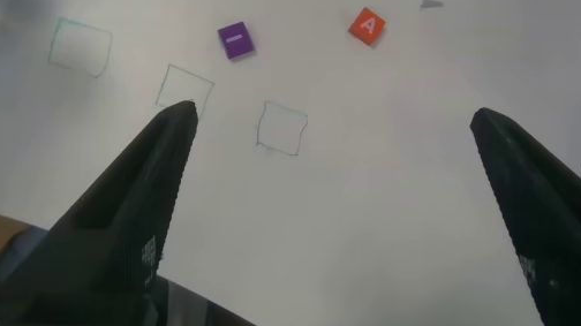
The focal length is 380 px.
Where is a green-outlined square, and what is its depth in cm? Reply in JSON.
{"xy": [81, 42], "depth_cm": 39.2}
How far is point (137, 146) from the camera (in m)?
0.098
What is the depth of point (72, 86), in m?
0.387
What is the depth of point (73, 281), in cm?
6.7
